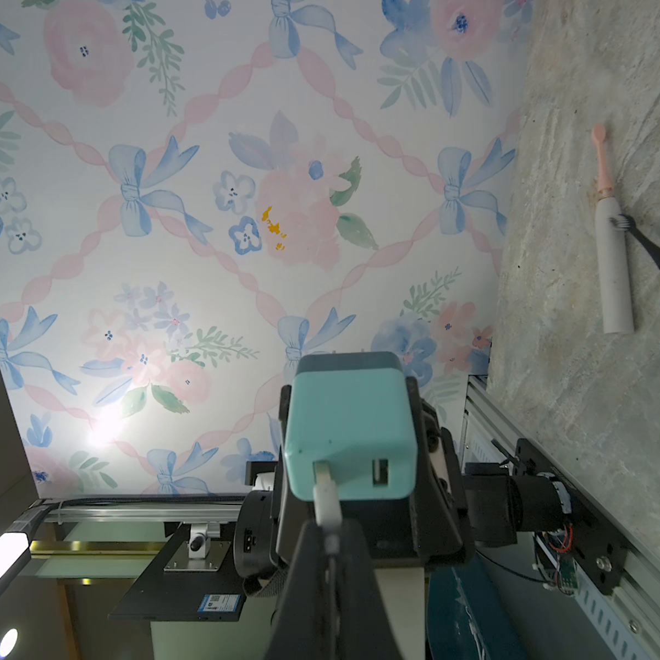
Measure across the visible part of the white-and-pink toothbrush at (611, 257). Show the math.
Physical size ≈ 21.7 cm
Edge pixels: (599, 123), (619, 333)
Apparent size = sqrt((619 - 599)^2 + (333 - 123)^2) = 211 px
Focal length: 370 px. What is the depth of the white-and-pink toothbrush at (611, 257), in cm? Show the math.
Distance from the camera = focal length * physical size / apparent size = 370 * 21.7 / 211 = 38.1 cm
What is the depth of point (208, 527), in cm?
79.1
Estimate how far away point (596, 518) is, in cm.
40.6
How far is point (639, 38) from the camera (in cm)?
36.6
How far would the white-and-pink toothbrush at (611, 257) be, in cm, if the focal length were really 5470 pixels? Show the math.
Distance from the camera = focal length * physical size / apparent size = 5470 * 21.7 / 211 = 562.6 cm
